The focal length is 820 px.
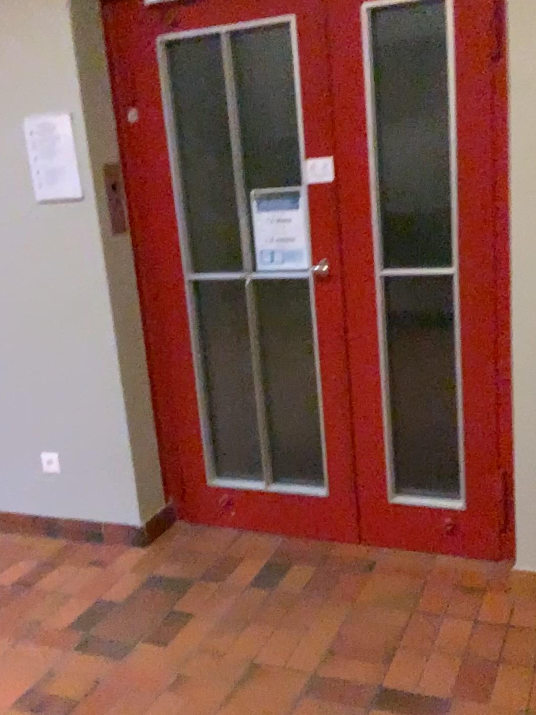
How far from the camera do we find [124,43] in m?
3.08

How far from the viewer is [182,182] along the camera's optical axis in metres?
3.99

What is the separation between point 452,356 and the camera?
2.87 meters

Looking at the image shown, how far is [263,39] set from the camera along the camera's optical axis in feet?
9.87

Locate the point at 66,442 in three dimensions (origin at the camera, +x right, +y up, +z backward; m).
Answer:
(-0.84, -0.35, -3.43)

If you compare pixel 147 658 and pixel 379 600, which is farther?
pixel 379 600

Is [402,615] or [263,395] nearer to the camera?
[402,615]

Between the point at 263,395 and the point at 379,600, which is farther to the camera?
the point at 263,395

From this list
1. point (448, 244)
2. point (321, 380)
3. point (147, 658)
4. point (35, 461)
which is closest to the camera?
point (147, 658)

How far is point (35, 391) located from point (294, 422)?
1.09 meters

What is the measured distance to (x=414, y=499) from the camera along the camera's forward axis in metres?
3.10

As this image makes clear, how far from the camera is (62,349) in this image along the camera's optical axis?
3.31 metres

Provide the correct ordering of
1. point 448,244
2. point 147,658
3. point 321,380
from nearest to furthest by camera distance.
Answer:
point 147,658 < point 448,244 < point 321,380

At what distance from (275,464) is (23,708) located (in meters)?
1.32

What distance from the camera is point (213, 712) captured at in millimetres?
2295

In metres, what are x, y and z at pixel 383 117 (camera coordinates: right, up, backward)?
(0.39, 0.82, -2.80)

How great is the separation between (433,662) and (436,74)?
184 cm

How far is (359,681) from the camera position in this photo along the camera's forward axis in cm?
237

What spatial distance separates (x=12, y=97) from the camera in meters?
3.10

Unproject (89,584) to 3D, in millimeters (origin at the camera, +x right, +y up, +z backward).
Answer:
(-668, -851, -3081)

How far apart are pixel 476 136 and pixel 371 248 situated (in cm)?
51

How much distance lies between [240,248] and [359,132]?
2.08ft

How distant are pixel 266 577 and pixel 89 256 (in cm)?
137
